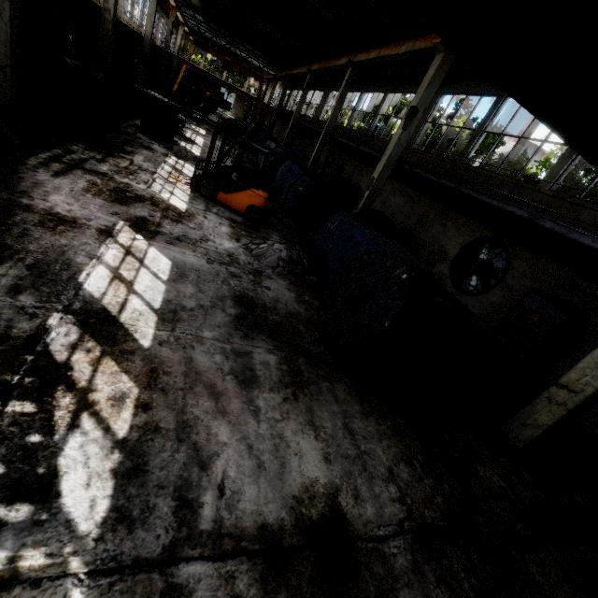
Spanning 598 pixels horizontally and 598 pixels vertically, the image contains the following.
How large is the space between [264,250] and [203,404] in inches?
208

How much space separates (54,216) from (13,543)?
561cm

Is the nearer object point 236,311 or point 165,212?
point 236,311

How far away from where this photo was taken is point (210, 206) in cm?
1008

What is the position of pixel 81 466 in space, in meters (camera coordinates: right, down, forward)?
(-2.00, 1.54, 2.75)

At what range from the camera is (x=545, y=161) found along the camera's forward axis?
18.9 metres

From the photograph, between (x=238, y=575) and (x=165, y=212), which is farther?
(x=165, y=212)

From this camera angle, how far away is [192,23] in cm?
4556

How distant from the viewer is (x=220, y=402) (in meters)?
3.94

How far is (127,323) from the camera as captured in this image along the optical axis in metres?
4.37

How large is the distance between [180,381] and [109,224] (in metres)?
4.41

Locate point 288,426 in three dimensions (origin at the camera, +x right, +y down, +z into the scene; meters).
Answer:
(-0.15, 1.74, 4.09)

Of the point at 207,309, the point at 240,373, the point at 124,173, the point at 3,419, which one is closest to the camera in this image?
the point at 3,419

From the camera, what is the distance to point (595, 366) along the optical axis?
16.5 ft

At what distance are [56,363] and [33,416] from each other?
0.70 meters

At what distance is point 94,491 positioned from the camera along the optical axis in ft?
8.67

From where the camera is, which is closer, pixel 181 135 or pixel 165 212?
pixel 165 212

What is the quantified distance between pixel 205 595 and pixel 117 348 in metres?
2.84

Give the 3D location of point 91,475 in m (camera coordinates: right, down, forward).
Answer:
(-1.89, 1.60, 2.72)

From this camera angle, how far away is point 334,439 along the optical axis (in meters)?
4.25

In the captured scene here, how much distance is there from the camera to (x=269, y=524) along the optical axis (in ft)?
9.88

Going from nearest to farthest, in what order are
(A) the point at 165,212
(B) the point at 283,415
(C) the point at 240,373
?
1. (B) the point at 283,415
2. (C) the point at 240,373
3. (A) the point at 165,212

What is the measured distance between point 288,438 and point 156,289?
340 cm
